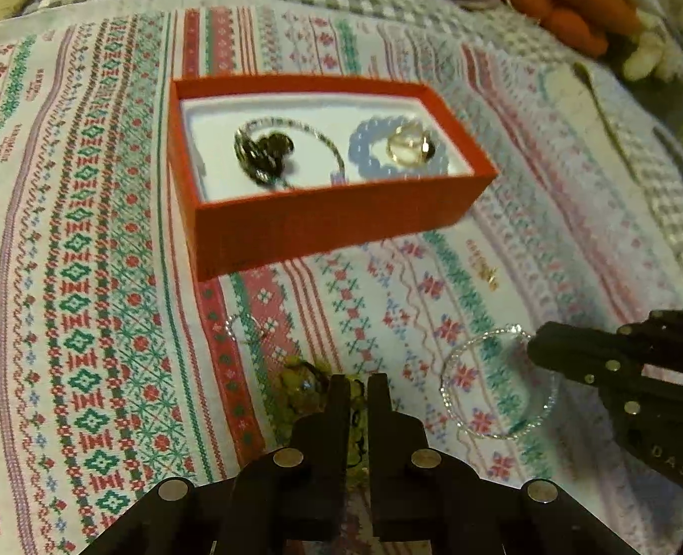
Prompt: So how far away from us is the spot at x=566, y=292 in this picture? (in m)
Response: 0.240 meters.

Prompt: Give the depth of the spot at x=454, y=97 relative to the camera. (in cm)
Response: 32.8 centimeters.

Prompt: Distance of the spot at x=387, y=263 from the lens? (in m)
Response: 0.204 meters.

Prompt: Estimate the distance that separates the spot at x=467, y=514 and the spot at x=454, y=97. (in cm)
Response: 37.5 centimeters.

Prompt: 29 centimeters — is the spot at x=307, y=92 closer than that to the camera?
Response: Yes.

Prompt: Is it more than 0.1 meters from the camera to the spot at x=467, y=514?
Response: No.

